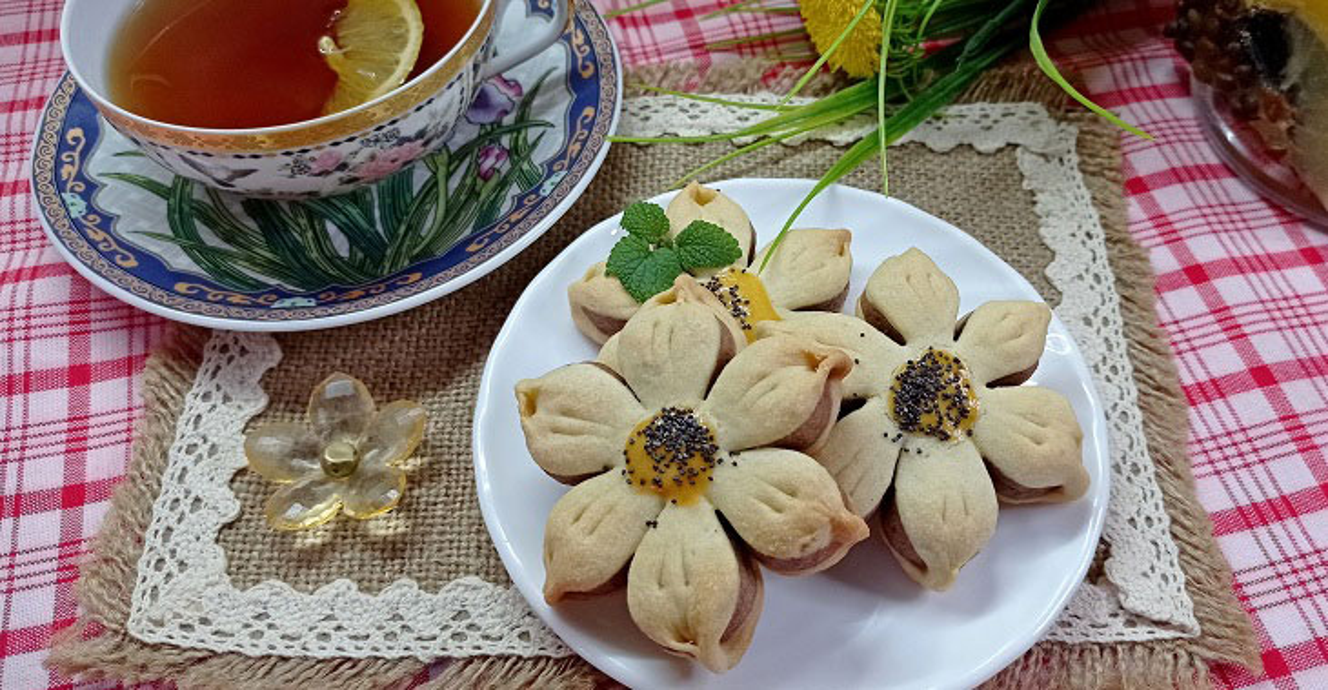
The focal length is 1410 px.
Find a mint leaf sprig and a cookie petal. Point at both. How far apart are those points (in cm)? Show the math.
Mint leaf sprig: pixel (663, 252), depth ≈ 35.5 cm
Cookie petal: pixel (695, 588), depth ≈ 29.3 cm
Offset in the image plane ≈ 7.4 cm
Depth offset = 35.5 - 29.3 = 6.2 cm
Straight-line distance = √(offset in the image plane² + depth offset²) = √(7.4² + 6.2²) = 9.7 cm
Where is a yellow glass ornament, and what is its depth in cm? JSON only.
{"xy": [337, 456], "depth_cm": 35.2}
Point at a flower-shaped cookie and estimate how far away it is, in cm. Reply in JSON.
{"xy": [688, 472], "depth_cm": 30.3}
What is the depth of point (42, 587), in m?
0.35
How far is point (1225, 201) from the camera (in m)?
0.42
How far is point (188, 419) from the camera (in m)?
0.37
